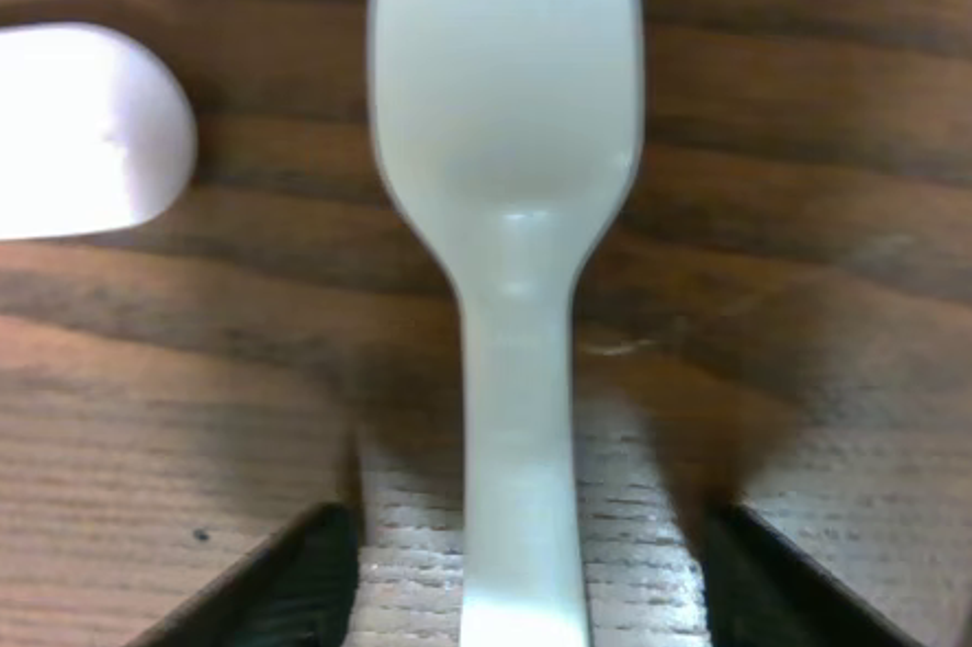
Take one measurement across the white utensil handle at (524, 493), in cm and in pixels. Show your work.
Real size ≈ 1.4 cm
Edge pixels: (466, 493), (573, 493)
Size in pixels = 573 - 466 = 107 px
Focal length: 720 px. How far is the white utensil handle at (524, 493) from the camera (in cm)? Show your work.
Depth = focal length × real size / size in pixels = 720 × 1.4 / 107 = 9.4 cm
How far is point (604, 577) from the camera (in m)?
0.099
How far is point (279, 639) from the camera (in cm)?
7.2
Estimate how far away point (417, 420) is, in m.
0.092
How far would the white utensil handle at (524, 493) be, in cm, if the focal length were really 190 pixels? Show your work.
Depth = focal length × real size / size in pixels = 190 × 1.4 / 107 = 2.5 cm
